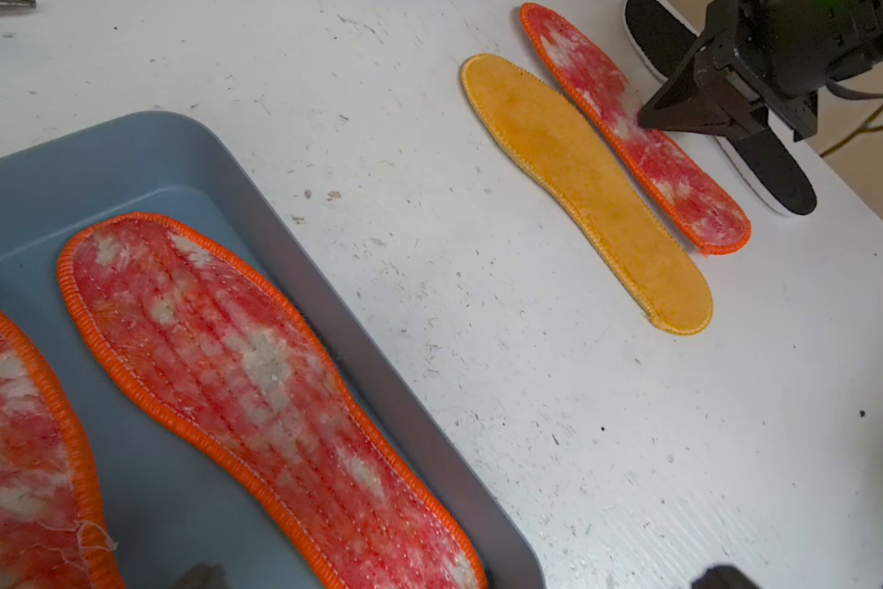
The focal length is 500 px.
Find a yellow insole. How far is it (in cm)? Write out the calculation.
Pixel: (554, 144)
Opposite edges: (478, 56), (707, 324)
Size in pixels = √((707 − 478)² + (324 − 56)²) = 353 px
True size ≈ 23.9 cm
Depth = focal length × true size / size in pixels = 500 × 23.9 / 353 = 33.9 cm
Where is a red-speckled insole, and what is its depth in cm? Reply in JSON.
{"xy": [197, 336], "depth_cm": 21.8}
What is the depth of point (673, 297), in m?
0.329
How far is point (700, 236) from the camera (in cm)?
35.4
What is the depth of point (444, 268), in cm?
28.8
